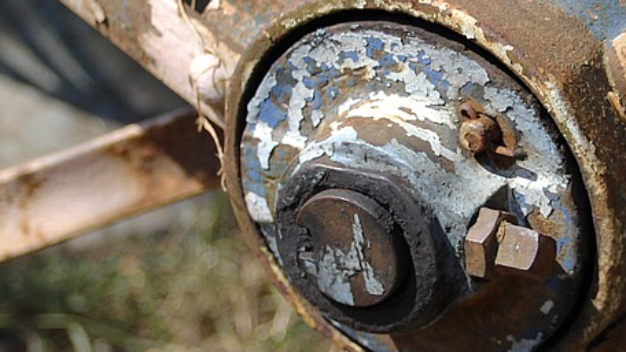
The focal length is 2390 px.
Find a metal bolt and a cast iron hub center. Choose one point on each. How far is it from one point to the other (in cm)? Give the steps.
Metal bolt: pixel (353, 249), depth ≈ 76.9 cm
Cast iron hub center: pixel (416, 195), depth ≈ 76.5 cm
Gap across the image ≈ 2.7 cm
Depth gap = 76.9 - 76.5 = 0.4 cm
Total distance = √(gap across the image² + depth gap²) = √(2.7² + 0.4²) = 2.7 cm
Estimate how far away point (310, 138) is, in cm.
79.7
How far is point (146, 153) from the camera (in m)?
0.97
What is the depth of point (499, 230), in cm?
76.7
